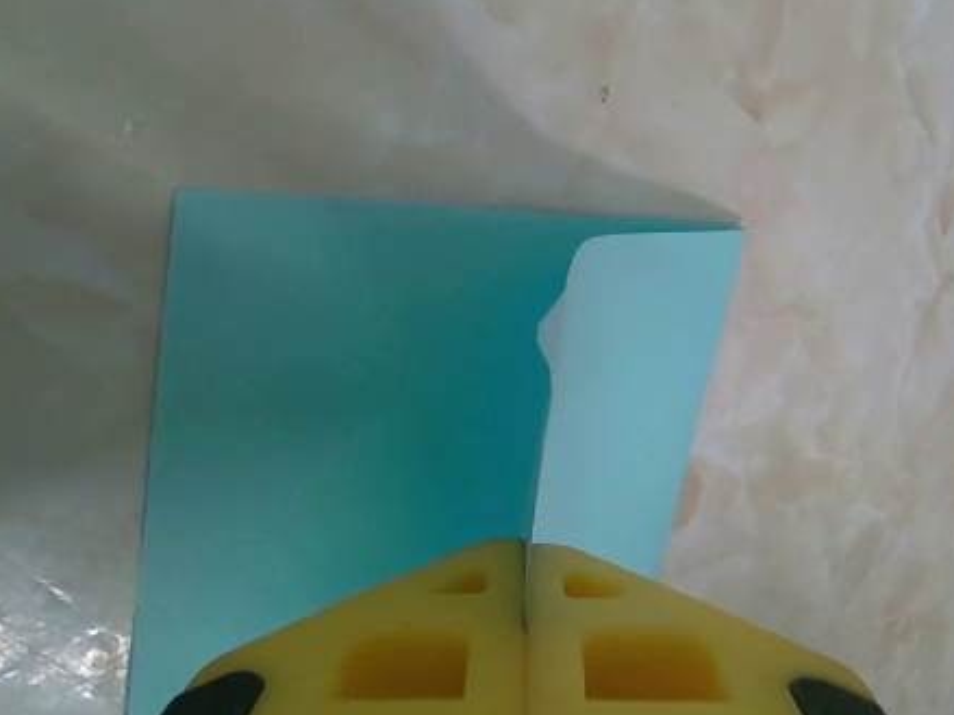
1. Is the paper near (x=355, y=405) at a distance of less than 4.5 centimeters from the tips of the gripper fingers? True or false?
True.
